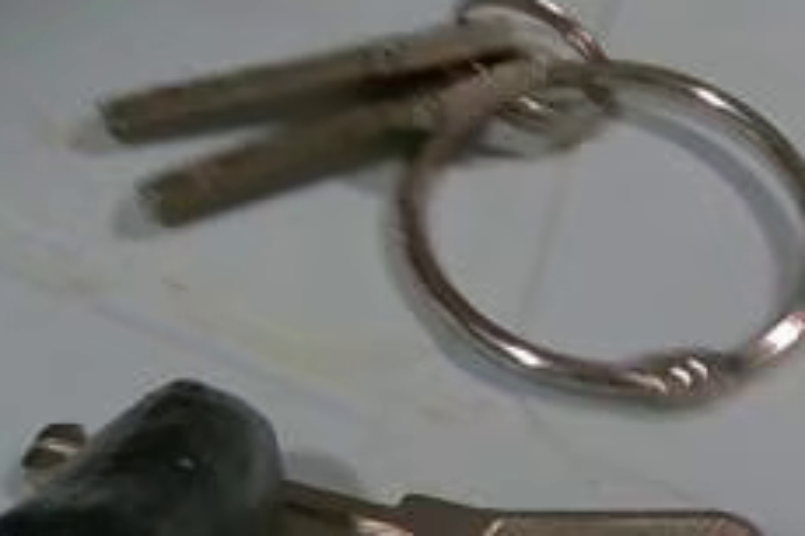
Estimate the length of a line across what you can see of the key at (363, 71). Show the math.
Actual size ~ 4.1 cm
Endpoints: (106, 128), (516, 38)
Size in the image = sqrt((516 - 106)**2 + (128 - 38)**2) = 420 px
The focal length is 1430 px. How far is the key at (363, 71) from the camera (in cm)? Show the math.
Distance = focal length * actual size / size in the image = 1430 * 4.1 / 420 = 14.0 cm
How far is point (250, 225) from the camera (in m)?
0.13
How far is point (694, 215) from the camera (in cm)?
14.2
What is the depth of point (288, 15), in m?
0.15
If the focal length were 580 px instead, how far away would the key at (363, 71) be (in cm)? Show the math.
Distance = focal length * actual size / size in the image = 580 * 4.1 / 420 = 5.7 cm
